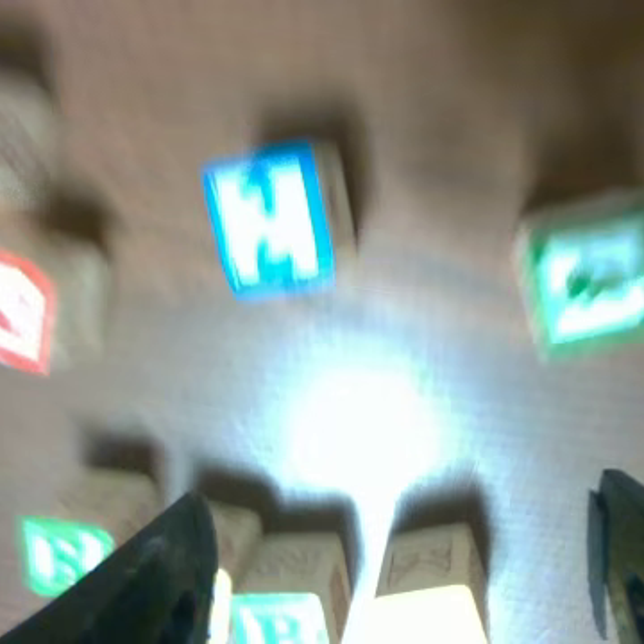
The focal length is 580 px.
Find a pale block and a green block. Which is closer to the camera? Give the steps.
Pale block: pixel (299, 560), depth ≈ 19.7 cm
Green block: pixel (594, 279), depth ≈ 14.3 cm
Comparison: 14.3 < 19.7
Closer to the camera: green block
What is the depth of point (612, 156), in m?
0.163
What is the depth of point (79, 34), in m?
0.174
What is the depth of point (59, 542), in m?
0.185
